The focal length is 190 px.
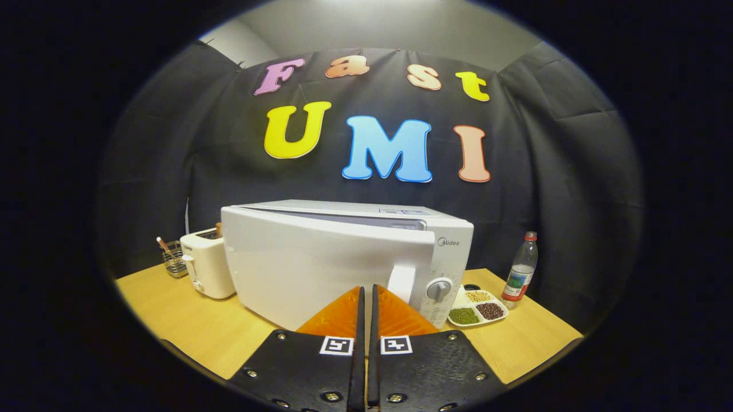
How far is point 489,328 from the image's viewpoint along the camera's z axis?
0.24 meters

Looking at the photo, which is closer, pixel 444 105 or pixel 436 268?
pixel 436 268

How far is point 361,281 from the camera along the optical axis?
15.6 centimetres

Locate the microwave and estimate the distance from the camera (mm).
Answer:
[320,257], 165 mm

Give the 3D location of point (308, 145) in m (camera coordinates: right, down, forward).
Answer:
(-0.260, -0.315, 0.685)

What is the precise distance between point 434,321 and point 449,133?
78.0 centimetres

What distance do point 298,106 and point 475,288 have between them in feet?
3.43

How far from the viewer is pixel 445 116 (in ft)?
2.26

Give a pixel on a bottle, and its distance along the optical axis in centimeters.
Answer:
(520, 274), 29.1 centimeters

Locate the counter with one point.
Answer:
(188, 326)

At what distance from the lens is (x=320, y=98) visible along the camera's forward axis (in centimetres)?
67.9

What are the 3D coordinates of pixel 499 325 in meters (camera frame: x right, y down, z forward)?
(0.257, 0.261, 0.242)

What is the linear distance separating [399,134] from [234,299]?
2.713 feet

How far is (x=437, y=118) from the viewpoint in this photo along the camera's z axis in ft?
2.26

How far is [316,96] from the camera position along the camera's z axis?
2.226ft

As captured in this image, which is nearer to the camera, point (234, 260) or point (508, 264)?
point (234, 260)

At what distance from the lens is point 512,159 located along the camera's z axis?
2.169 ft

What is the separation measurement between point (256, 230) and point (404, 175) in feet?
1.96

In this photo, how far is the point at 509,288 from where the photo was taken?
31.0 cm
